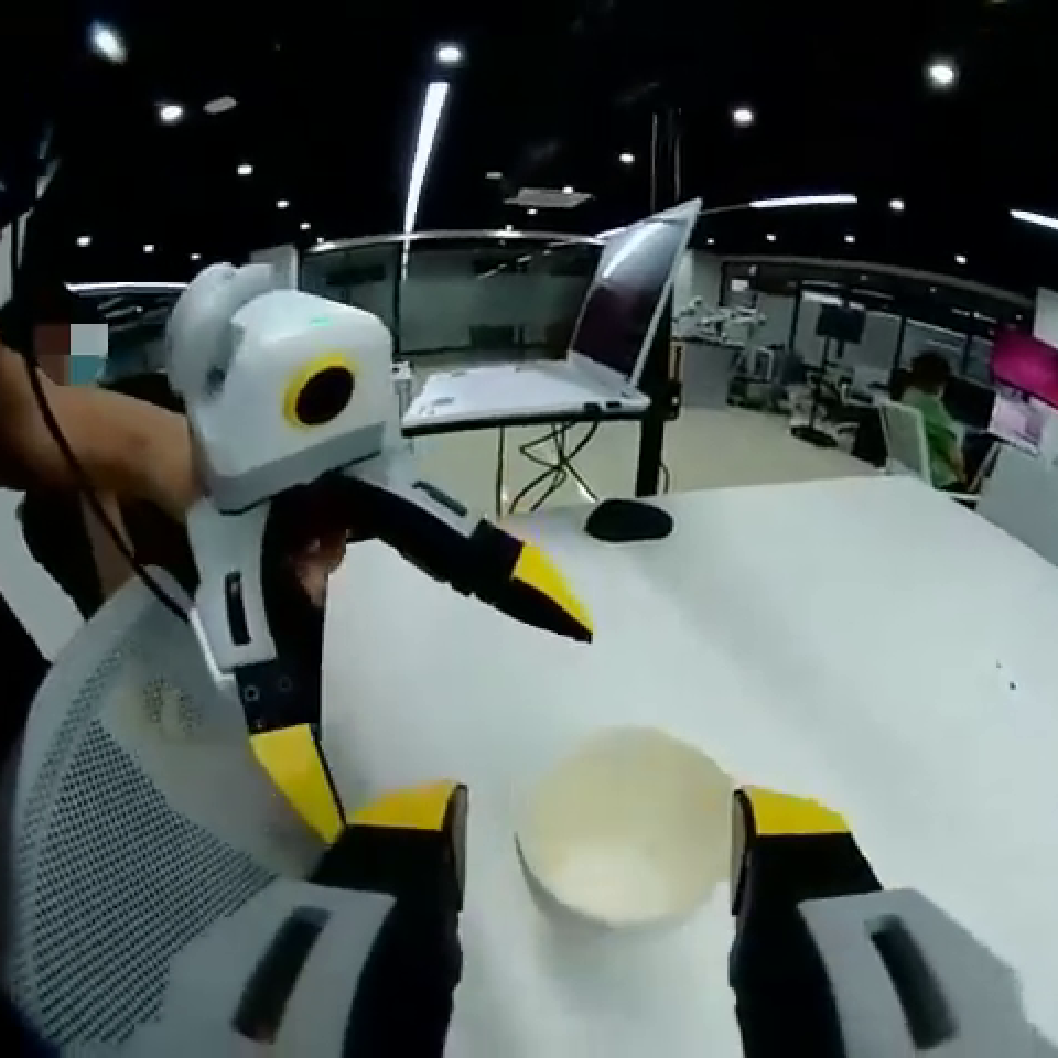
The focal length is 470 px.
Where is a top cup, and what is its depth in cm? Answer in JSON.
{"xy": [624, 849], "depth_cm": 11.9}
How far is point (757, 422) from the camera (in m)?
4.466
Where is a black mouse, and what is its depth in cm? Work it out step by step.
Location: (629, 521)
Edge pixels: (587, 520), (673, 520)
Apparent size = 673 - 587 = 86 px
Real size ≈ 10.5 cm
Distance = focal length × real size / apparent size = 470 × 10.5 / 86 = 57.4 cm
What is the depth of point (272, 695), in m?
0.116
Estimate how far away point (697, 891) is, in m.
0.105
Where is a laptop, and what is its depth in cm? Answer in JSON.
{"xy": [629, 300], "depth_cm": 51.7}
